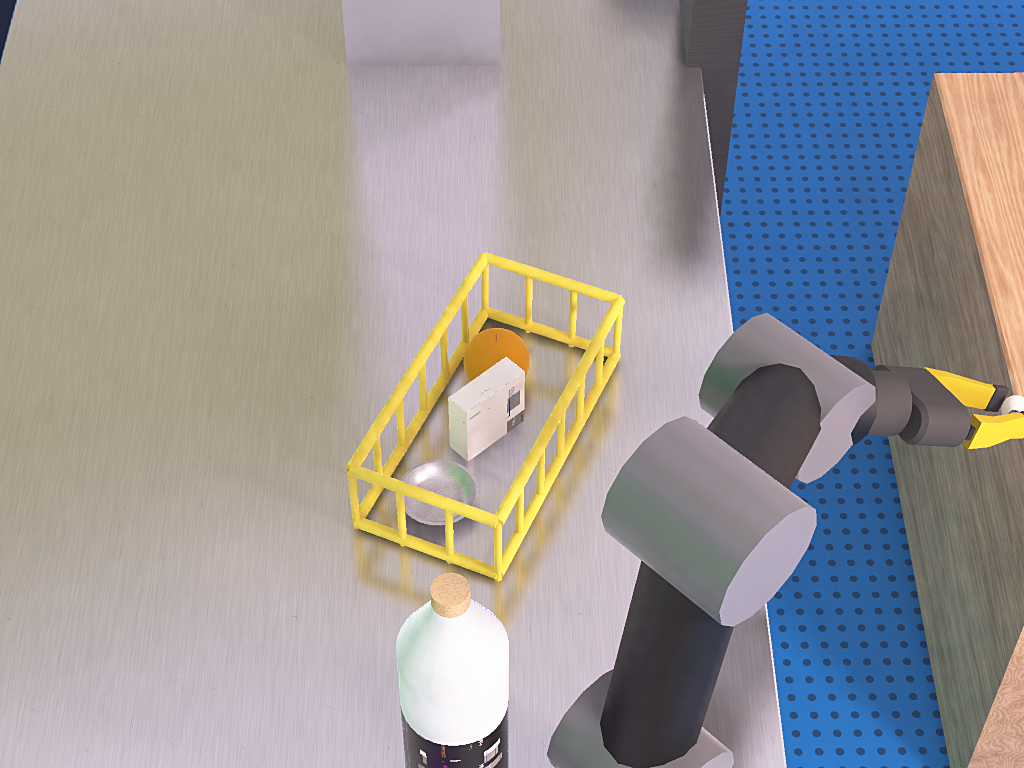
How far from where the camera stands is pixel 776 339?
1.586 meters

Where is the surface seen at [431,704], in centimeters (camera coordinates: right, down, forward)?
(-6.2, 24.8, 141.2)

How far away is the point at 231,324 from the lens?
1.957 meters

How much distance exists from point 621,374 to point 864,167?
61.32 inches

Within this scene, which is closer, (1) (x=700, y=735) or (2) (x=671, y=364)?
(1) (x=700, y=735)

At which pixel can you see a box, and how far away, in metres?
[486,408], 1.800 metres

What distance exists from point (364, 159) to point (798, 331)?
115.7 centimetres

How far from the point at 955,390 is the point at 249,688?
0.720m

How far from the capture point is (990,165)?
97.19 inches

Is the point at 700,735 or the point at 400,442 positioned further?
the point at 400,442

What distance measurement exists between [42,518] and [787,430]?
2.528ft

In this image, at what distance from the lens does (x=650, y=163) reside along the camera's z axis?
212.4 cm

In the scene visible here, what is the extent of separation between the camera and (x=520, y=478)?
67.05 inches

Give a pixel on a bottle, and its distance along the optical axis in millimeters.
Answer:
(454, 681), 1392 millimeters

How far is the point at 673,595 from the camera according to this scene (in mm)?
1321

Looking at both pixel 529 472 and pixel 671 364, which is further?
pixel 671 364

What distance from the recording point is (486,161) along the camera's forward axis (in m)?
2.125

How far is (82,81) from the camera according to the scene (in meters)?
2.214

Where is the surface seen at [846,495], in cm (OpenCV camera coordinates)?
(52.1, 17.4, 284.3)
